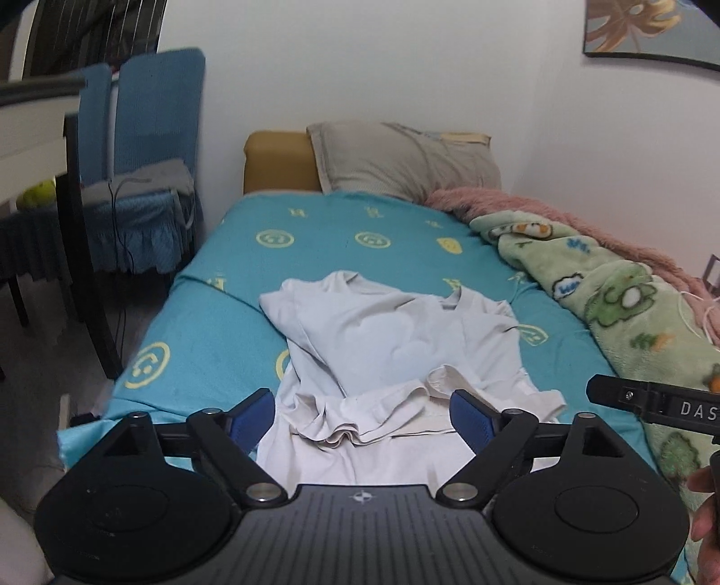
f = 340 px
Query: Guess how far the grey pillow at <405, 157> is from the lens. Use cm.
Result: Roughly 99.6 centimetres from the viewpoint.
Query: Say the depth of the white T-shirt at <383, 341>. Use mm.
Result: Around 363 millimetres.
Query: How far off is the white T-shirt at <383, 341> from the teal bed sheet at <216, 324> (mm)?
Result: It comes to 211 millimetres.
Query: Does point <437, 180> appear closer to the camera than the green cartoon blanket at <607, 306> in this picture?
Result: No.
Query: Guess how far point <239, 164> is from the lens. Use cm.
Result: Around 110.8 centimetres.
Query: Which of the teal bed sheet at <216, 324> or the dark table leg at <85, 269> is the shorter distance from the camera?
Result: I'd say the teal bed sheet.
